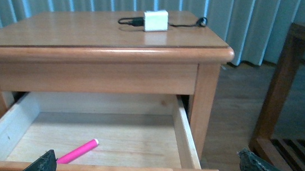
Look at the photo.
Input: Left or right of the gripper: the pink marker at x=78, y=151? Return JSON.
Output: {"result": "left"}
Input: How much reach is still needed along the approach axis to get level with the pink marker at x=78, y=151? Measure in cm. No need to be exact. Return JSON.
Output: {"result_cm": 25}
